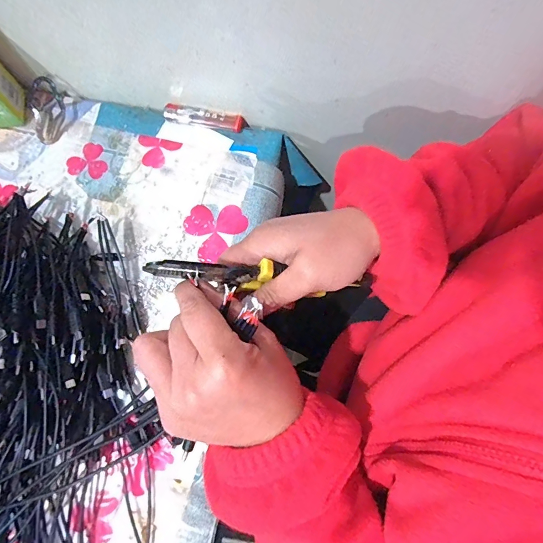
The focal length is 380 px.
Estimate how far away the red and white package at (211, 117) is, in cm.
41.0
